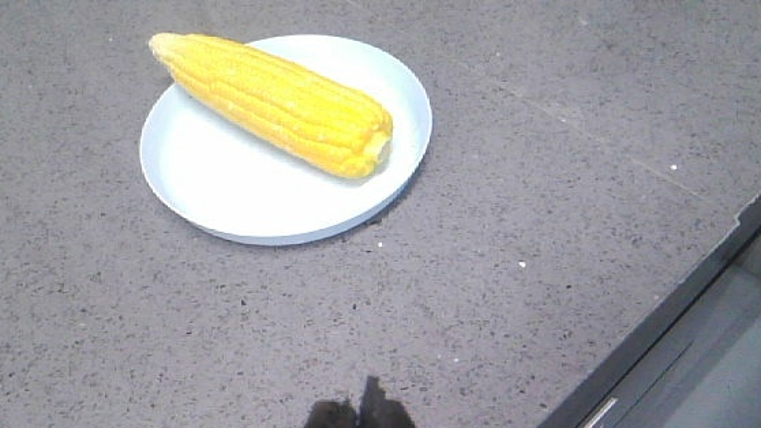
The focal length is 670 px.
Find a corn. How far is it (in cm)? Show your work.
Pixel: (277, 101)
Edge pixels: (249, 132), (285, 59)
Size in the image = √((285 − 249)² + (132 − 59)²) = 81 px
Real size ≈ 4.9 cm
Distance from the camera = focal length × real size / size in the image = 670 × 4.9 / 81 = 40.5 cm
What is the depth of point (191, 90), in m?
0.43
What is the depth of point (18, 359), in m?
0.36
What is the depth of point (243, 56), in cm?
40.9
